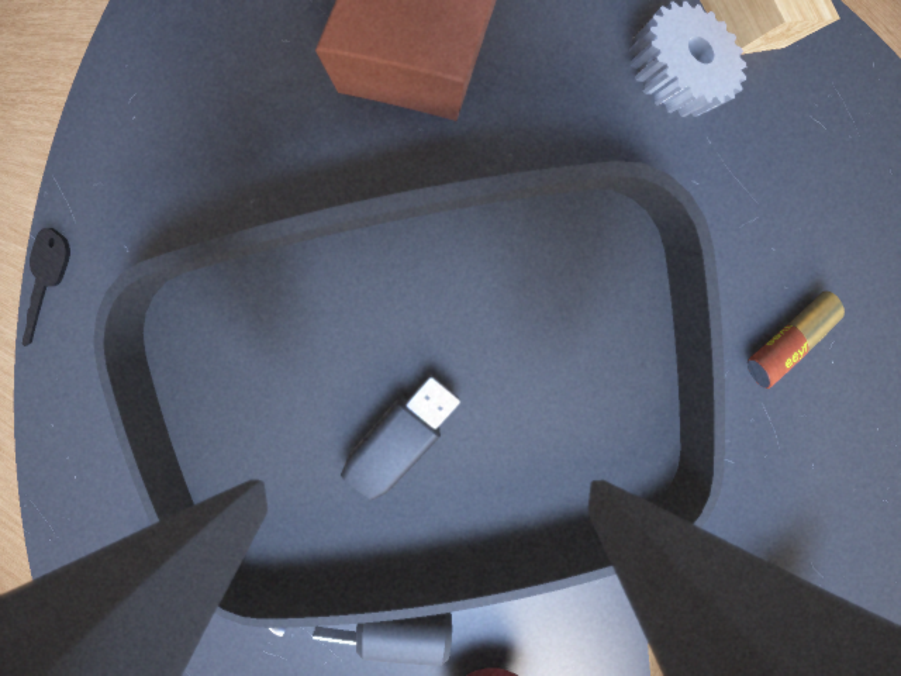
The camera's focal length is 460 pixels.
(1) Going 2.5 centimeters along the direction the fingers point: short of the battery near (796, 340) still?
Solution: Yep
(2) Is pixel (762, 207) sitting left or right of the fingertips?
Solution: Right
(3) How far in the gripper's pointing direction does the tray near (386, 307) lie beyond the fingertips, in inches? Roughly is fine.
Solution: Around 2 inches
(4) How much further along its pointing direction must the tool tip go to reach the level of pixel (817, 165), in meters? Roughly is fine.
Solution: Around 0.06 meters
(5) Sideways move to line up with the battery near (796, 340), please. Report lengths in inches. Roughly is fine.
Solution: 5 inches right
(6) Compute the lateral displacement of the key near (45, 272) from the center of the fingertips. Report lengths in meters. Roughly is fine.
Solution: 0.16 meters left
